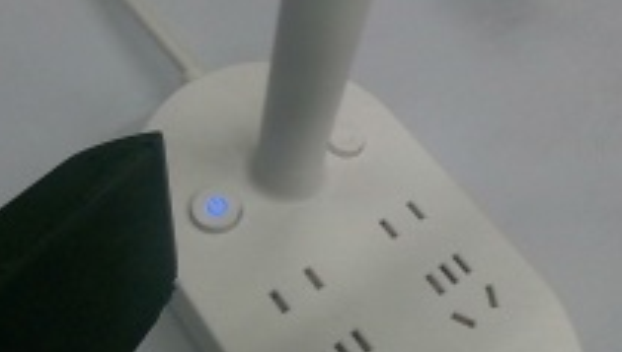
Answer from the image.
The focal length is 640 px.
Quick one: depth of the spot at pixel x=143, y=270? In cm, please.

About 8.7cm.

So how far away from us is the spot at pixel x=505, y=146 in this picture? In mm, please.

About 281mm.

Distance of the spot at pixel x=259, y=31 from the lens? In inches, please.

About 11.6in.

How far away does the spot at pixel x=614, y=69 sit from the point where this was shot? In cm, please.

About 32.0cm.

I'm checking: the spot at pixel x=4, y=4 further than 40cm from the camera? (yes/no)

No.

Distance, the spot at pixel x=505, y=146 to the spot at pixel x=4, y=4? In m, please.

About 0.221m.

